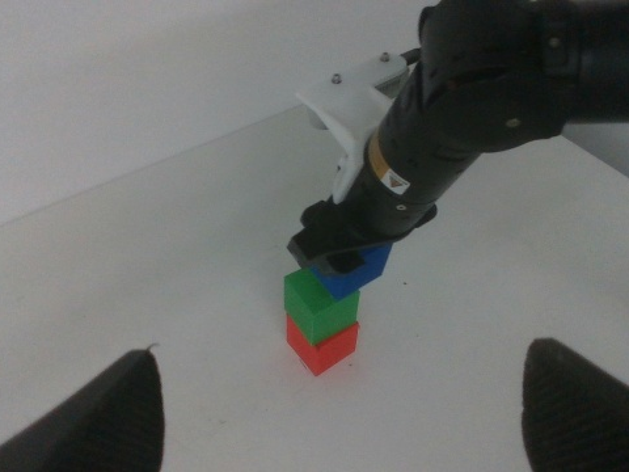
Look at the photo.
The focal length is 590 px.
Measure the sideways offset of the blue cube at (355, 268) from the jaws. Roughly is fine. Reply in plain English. I need to move sideways to line up with the blue cube at (355, 268), and the move is 2cm right.
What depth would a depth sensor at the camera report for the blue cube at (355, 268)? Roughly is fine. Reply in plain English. The blue cube at (355, 268) is at a depth of 45cm.
